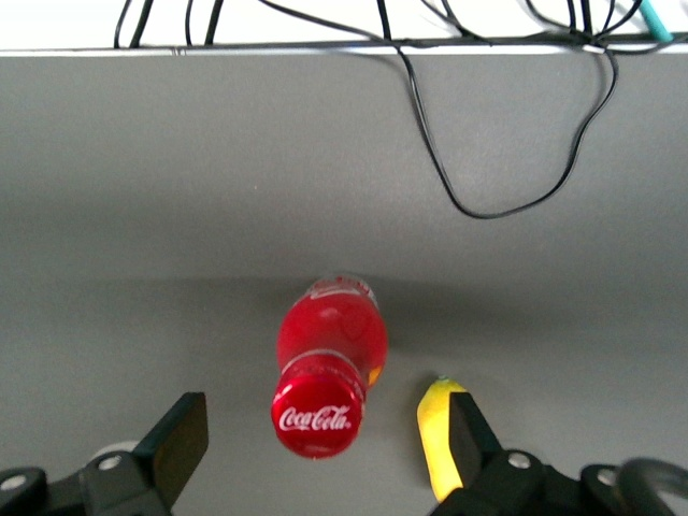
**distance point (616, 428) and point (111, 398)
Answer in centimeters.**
37.0 centimeters

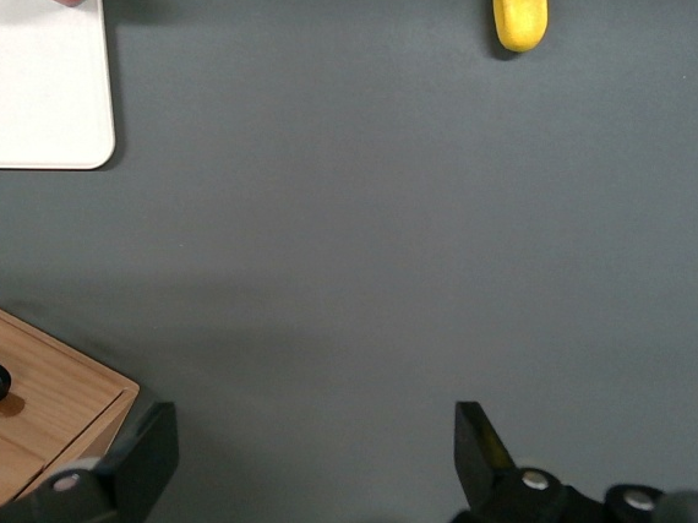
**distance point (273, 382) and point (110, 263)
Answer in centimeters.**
24.5 centimeters

